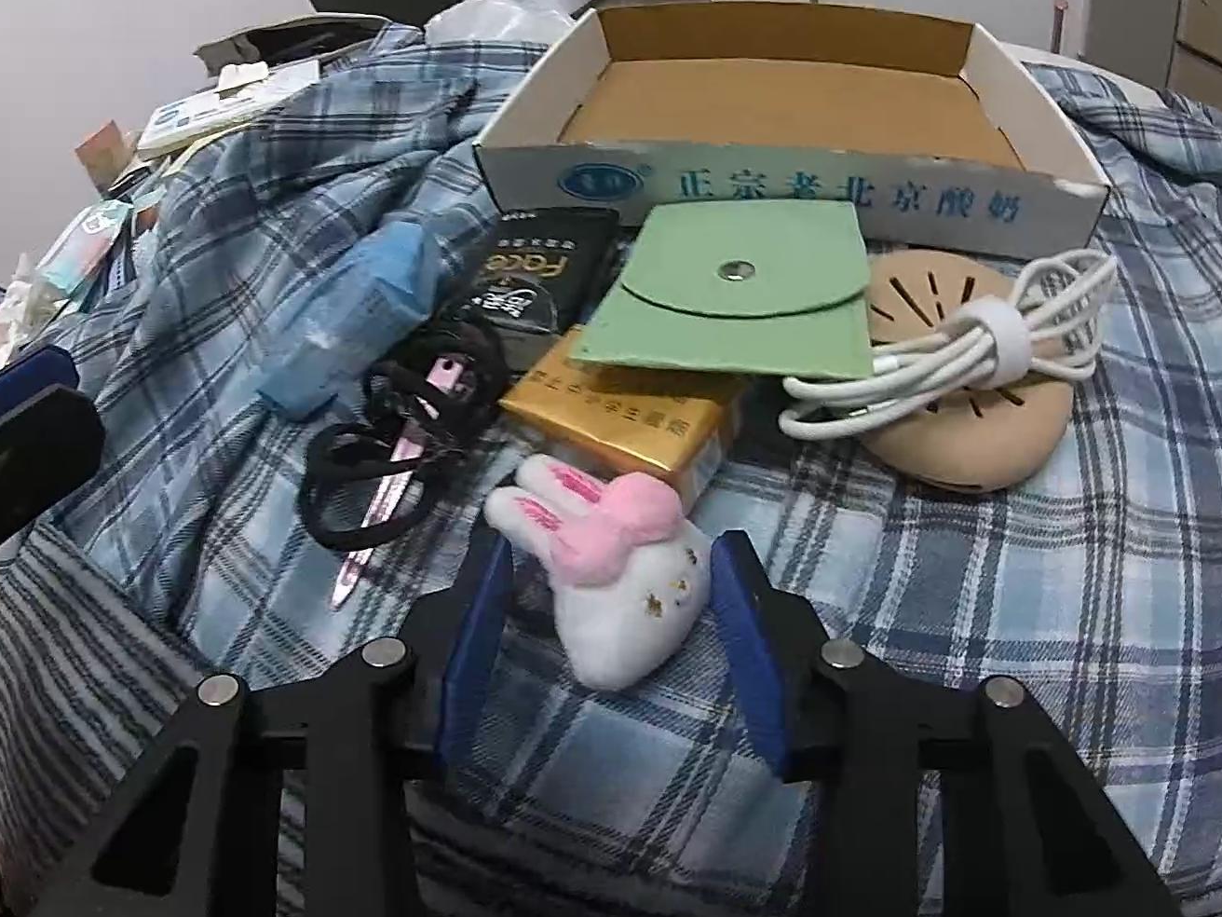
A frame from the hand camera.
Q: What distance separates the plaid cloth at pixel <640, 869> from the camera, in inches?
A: Looks like 3.5 in.
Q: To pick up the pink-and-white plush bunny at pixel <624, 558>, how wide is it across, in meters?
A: Just about 0.030 m.
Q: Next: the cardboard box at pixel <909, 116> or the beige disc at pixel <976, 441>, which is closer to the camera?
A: Pretty sure it's the beige disc.
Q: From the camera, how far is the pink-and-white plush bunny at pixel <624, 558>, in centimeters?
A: Looks like 10.4 cm.
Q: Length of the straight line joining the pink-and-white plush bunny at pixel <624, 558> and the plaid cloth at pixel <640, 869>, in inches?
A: Best guess: 2.7 in.
